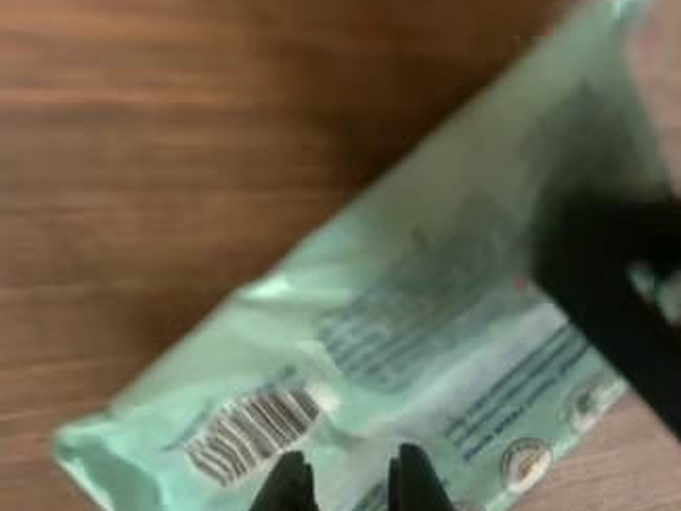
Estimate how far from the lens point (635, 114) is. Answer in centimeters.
15 centimeters
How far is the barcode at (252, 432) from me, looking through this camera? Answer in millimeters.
122 millimeters
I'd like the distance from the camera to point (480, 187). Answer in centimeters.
12 centimeters
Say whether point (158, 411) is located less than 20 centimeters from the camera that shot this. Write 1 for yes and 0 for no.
1
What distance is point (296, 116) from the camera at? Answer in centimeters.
12 centimeters
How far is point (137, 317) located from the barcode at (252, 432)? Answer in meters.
0.03 meters
